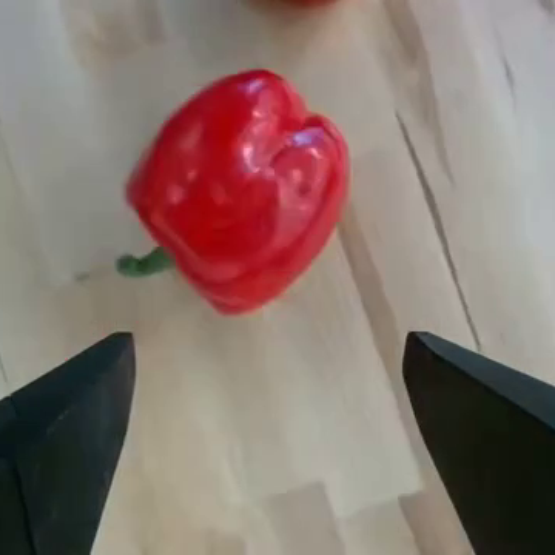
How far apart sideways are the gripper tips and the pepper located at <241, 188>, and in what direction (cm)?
left by 0.9
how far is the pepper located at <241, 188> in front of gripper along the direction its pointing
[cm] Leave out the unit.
6.5
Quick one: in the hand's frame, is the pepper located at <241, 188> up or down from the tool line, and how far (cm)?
up by 2.6
